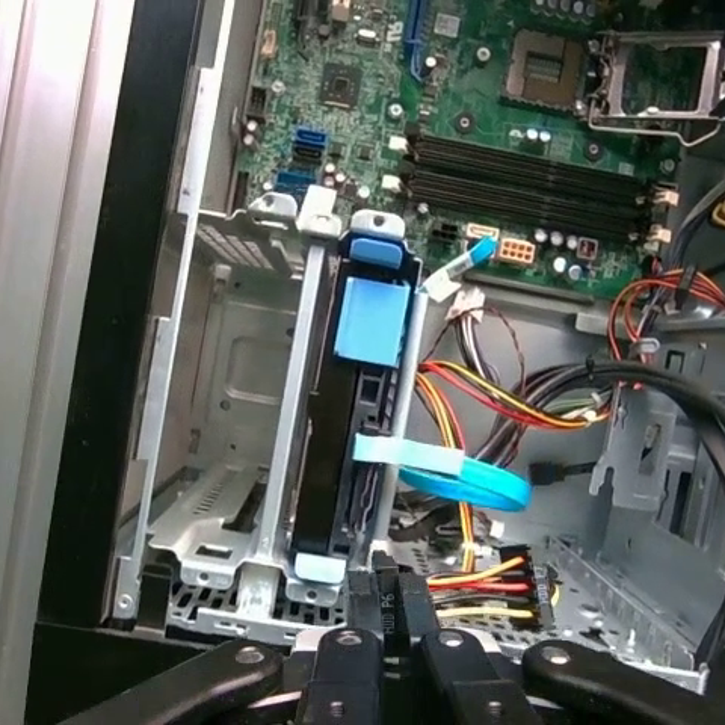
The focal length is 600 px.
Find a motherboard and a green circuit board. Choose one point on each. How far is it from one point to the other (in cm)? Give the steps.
Motherboard: pixel (438, 112), depth ≈ 33.3 cm
Green circuit board: pixel (361, 112), depth ≈ 33.1 cm
Gap across the image ≈ 4.3 cm
Depth gap = 33.3 - 33.1 = 0.2 cm
Total distance = √(gap across the image² + depth gap²) = √(4.3² + 0.2²) = 4.3 cm
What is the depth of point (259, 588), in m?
0.20
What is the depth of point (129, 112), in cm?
17.3
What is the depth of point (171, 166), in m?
0.17
